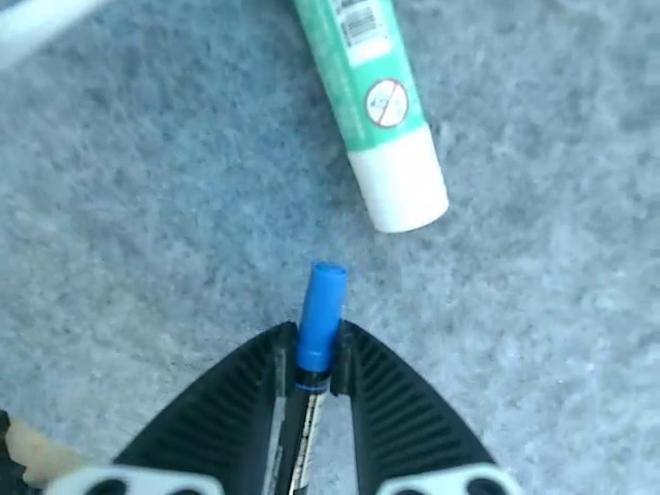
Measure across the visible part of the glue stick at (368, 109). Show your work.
True size: about 1.9 cm
Endpoints: (336, 120), (417, 93)
Size in pixels = sqrt((417 - 336)^2 + (120 - 93)^2) = 85 px
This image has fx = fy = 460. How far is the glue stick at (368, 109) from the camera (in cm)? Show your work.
Distance = focal length * true size / size in pixels = 460 * 1.9 / 85 = 10.3 cm
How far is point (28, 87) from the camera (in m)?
0.116
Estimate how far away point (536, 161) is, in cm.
12.1
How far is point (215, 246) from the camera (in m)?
0.133
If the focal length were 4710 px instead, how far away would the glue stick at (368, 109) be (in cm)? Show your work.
Distance = focal length * true size / size in pixels = 4710 * 1.9 / 85 = 105.3 cm
